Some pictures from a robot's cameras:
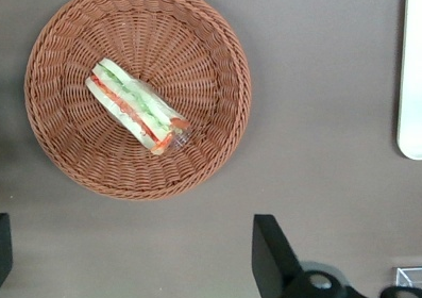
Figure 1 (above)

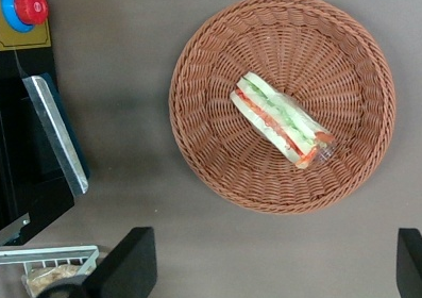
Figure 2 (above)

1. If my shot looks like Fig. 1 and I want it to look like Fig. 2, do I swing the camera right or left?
left
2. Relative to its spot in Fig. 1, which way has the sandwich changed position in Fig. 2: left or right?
right
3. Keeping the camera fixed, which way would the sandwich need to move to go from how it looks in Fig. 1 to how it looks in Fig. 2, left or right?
right
